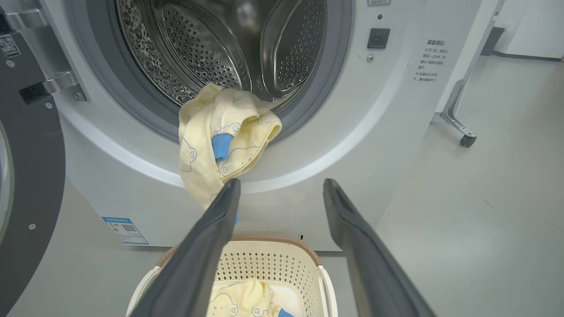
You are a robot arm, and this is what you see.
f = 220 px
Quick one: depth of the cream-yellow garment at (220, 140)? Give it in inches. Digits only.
11.6
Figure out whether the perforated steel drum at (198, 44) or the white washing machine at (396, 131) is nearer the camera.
white washing machine
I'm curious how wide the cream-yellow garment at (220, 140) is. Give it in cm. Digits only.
16.3
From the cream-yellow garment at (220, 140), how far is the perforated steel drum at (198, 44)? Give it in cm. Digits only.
41.1
